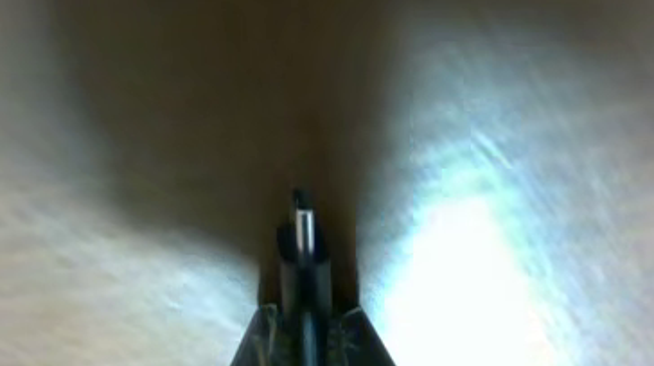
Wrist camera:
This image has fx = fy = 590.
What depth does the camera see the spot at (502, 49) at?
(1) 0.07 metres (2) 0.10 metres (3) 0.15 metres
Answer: (1) 0.07 metres
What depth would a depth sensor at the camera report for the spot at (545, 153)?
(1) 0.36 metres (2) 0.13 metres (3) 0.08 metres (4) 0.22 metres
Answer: (3) 0.08 metres
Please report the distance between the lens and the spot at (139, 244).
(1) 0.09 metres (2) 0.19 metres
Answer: (1) 0.09 metres
